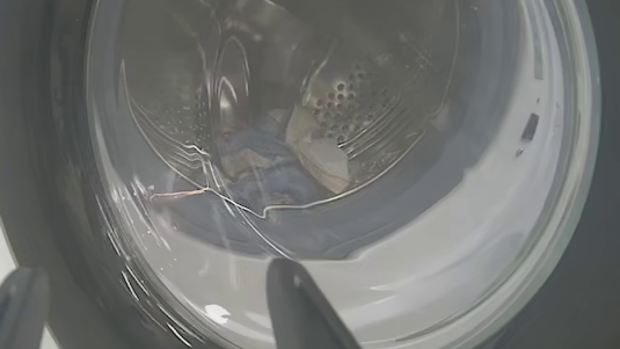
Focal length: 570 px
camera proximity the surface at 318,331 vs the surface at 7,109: The surface at 318,331.
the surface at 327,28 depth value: 44 centimetres.
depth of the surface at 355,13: 44 centimetres.
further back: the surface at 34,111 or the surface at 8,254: The surface at 8,254.
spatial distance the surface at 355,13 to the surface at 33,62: 24 centimetres.
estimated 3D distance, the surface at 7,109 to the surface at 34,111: 2 centimetres.
